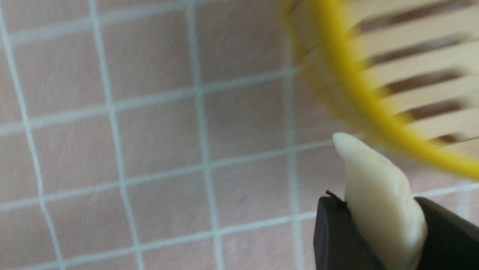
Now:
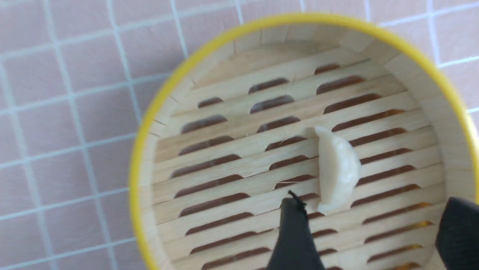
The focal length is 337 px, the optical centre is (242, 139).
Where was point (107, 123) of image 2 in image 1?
out of view
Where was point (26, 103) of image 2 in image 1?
out of view
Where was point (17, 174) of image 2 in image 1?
out of view
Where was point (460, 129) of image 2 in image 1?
out of view
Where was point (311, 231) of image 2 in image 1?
on the gripper
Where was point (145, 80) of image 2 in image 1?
out of view
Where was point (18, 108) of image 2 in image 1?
out of view
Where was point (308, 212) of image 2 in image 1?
on the gripper
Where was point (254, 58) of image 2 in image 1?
out of view
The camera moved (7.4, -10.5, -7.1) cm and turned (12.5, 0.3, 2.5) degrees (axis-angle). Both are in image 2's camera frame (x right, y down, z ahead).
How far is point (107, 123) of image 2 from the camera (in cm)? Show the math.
Same point in image 1: out of view, so can't triangulate
Estimated depth ≈ 26.3 cm
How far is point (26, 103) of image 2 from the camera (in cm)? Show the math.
Same point in image 1: out of view, so can't triangulate
Estimated depth ≈ 26.0 cm
